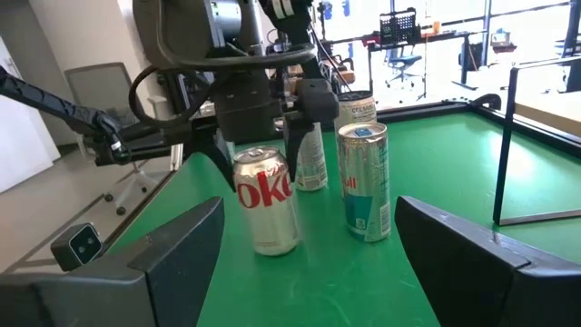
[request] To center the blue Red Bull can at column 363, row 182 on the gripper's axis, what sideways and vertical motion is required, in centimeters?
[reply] 7.3 cm right, 8.1 cm down
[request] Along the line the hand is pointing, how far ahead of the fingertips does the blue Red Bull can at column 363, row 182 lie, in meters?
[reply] about 0.208 m
